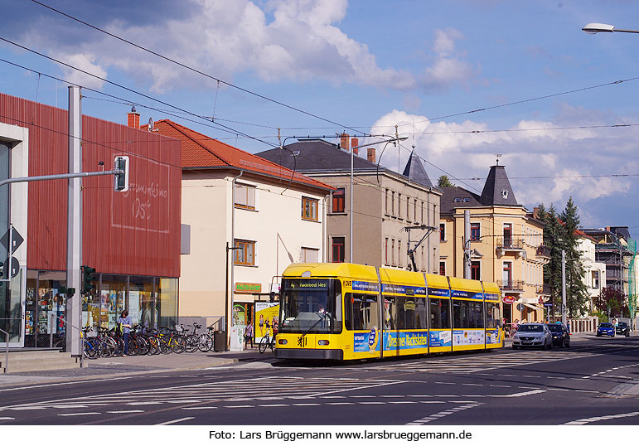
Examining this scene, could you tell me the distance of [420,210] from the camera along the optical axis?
7438 centimetres

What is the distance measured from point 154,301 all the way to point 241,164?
942 cm

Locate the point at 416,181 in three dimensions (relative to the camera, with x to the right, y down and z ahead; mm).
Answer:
(7864, -3394, 77938)

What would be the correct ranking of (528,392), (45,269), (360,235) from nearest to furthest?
(528,392) < (45,269) < (360,235)

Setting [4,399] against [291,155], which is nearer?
[4,399]

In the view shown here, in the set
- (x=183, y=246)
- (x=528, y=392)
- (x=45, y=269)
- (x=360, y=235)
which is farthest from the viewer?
(x=360, y=235)

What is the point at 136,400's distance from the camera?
57.0 ft

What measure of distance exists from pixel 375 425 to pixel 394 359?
887 inches

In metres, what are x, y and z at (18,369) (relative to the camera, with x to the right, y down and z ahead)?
(-9.21, 4.48, 29.42)

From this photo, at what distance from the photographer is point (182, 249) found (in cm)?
4366

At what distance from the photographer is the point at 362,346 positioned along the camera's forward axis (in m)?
30.9

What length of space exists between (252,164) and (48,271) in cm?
1701

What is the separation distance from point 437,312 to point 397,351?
16.1 feet

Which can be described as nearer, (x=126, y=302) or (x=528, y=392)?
(x=528, y=392)

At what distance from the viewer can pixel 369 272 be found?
3234 cm

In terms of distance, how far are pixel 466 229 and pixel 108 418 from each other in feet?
151

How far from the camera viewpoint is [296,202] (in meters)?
52.6

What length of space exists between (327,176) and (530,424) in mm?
52697

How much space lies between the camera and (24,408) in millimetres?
16156

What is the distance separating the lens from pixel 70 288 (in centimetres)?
3056

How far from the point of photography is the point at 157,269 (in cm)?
4100

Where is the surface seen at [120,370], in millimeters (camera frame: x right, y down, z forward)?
(-6044, 4470, 29203)

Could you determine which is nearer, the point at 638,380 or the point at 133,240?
the point at 638,380
